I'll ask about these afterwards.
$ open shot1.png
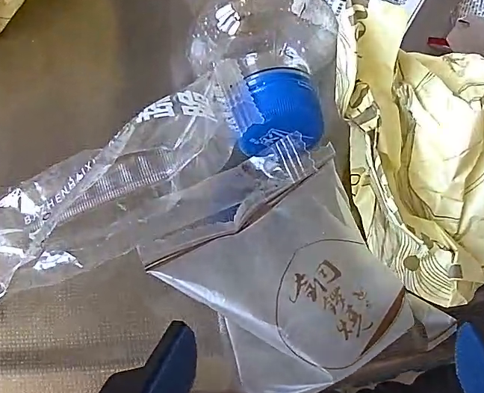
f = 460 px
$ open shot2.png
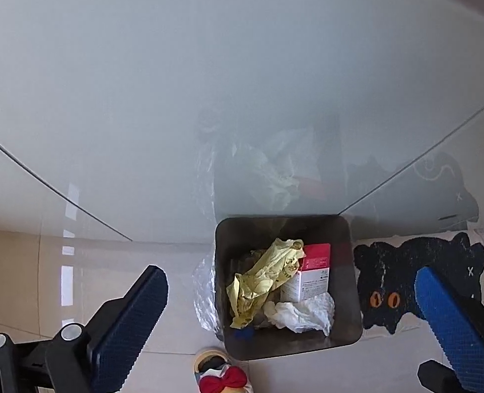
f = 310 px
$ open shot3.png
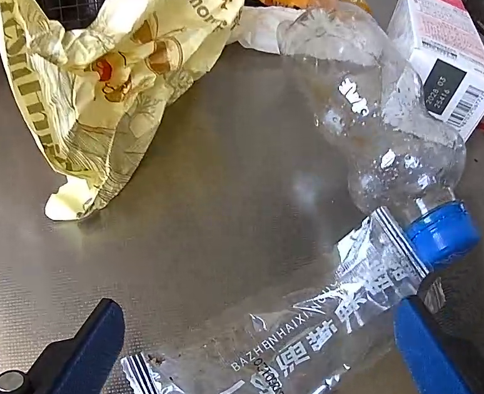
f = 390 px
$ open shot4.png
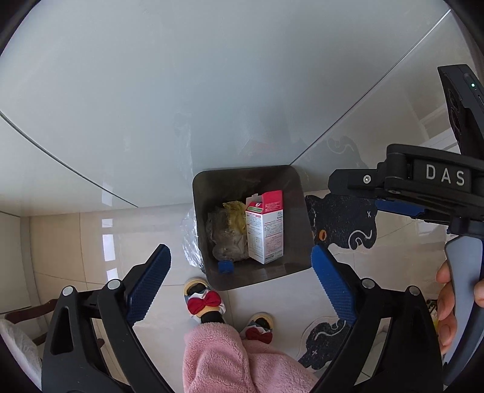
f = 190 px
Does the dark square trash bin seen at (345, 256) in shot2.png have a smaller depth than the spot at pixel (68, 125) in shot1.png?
no
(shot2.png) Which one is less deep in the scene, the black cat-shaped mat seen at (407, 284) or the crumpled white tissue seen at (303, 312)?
the crumpled white tissue
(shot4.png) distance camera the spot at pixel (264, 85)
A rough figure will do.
5 inches
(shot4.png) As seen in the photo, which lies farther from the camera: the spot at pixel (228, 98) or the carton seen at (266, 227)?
the carton seen at (266, 227)
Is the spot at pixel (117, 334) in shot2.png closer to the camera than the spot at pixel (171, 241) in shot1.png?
yes
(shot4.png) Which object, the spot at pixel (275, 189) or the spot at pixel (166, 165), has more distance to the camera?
the spot at pixel (275, 189)
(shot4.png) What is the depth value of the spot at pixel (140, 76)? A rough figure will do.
4 inches
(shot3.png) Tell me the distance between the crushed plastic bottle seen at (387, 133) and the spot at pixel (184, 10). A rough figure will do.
4 inches
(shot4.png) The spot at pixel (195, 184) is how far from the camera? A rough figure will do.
12 inches
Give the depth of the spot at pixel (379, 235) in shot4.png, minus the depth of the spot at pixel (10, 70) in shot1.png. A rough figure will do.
24 inches
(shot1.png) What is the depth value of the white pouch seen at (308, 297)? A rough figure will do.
5 inches
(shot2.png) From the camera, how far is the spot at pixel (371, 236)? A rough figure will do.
28 inches
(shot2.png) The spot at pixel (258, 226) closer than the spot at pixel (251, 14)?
no
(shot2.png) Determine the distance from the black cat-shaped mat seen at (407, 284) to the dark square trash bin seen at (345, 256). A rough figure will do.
19 inches
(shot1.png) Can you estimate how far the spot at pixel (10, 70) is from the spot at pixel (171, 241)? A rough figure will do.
5 inches
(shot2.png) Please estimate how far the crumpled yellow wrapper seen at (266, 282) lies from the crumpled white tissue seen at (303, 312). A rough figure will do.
4 inches
